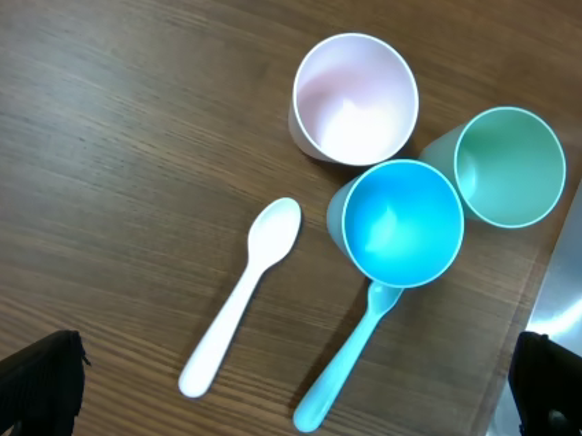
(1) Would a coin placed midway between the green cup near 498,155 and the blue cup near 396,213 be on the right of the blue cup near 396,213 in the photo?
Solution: yes
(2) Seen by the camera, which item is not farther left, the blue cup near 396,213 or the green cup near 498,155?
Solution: the green cup
